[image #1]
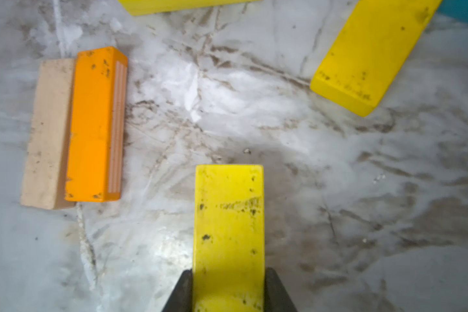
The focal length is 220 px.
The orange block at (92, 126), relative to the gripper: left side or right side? left
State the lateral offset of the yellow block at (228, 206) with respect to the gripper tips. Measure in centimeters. left: 0.1
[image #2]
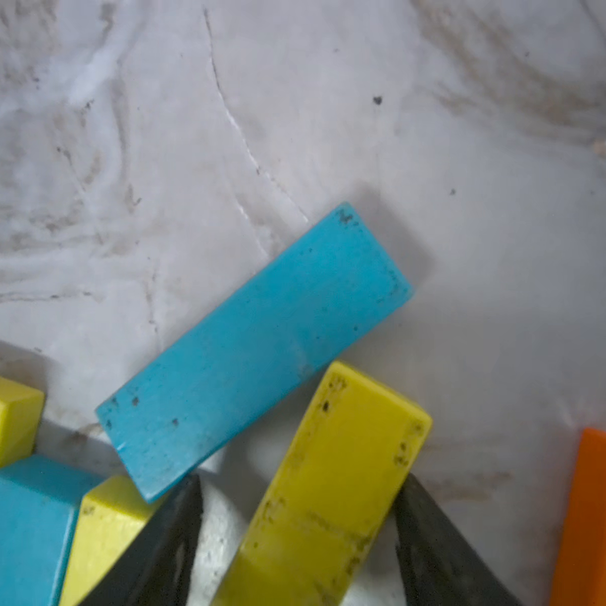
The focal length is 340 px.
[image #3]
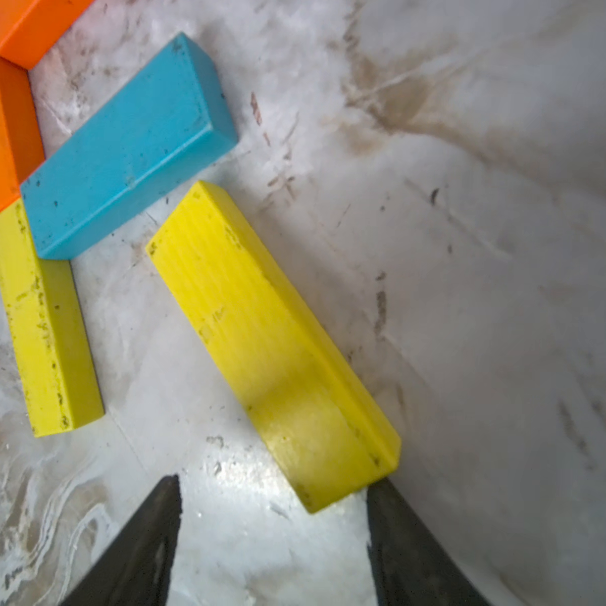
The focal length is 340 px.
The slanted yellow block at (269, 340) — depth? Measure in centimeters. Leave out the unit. 9.2
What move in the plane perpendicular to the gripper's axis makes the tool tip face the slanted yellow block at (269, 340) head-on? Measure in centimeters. left: 0.2, then up: 3.8
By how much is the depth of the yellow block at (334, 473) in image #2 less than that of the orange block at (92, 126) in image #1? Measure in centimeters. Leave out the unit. 4.7
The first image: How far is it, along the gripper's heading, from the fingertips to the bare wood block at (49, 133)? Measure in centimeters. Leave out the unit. 6.6
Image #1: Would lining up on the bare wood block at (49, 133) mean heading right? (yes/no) No
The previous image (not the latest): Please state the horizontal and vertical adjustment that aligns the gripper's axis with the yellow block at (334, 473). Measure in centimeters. right: 0.8, then up: 1.6
